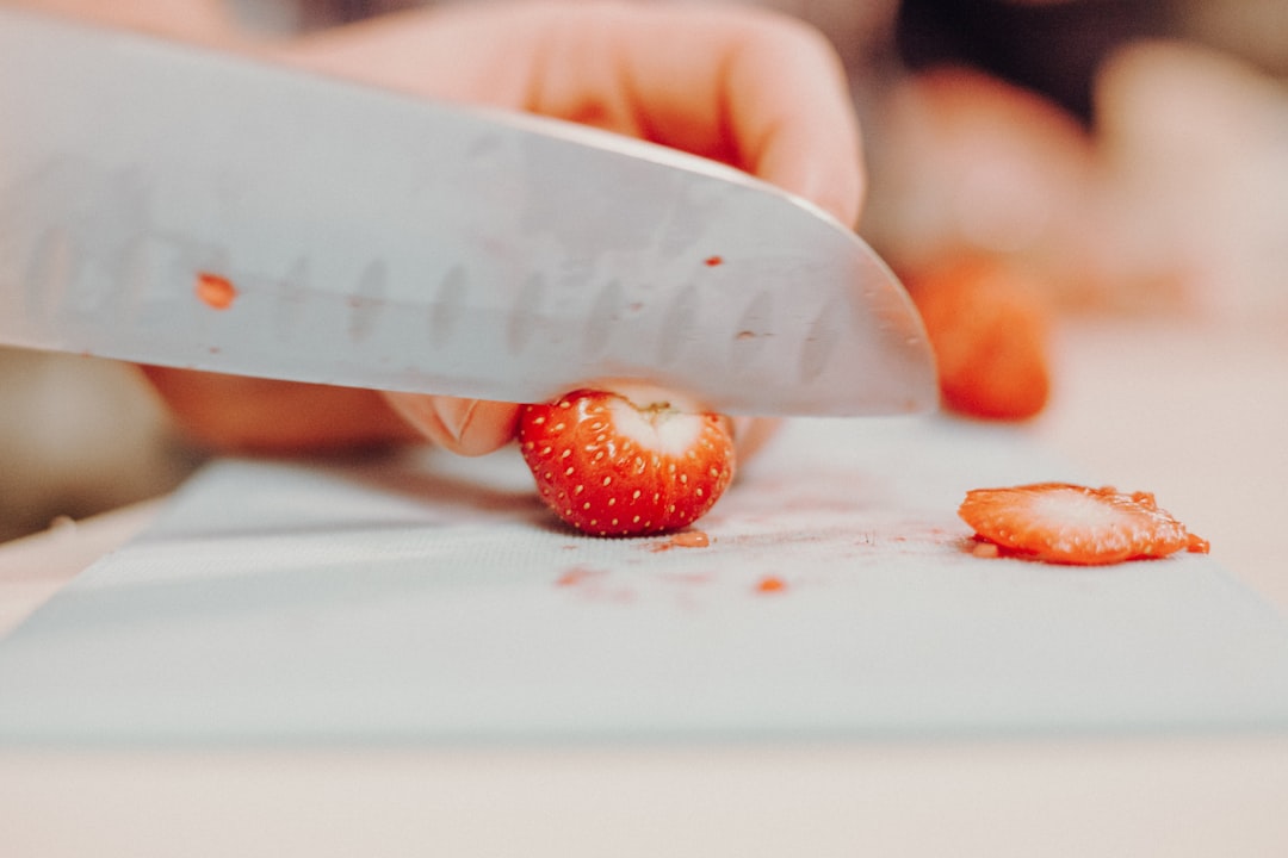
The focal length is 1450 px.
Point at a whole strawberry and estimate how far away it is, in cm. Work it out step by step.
Pixel: (627, 458)
Edges: (519, 448), (734, 471)
Span in pixels = sqrt((734 - 519)**2 + (471 - 448)**2) = 216 px
Real span ~ 3.1 cm
Depth = focal length * real span / span in pixels = 1450 * 3.1 / 216 = 20.8 cm
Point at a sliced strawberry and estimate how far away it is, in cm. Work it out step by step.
Pixel: (1076, 523)
Edges: (957, 511), (1205, 541)
Span in pixels = sqrt((1205 - 957)**2 + (541 - 511)**2) = 250 px
Real span ~ 3.5 cm
Depth = focal length * real span / span in pixels = 1450 * 3.5 / 250 = 20.3 cm
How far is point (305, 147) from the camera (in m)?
0.19
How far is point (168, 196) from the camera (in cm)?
19.3
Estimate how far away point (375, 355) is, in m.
0.20
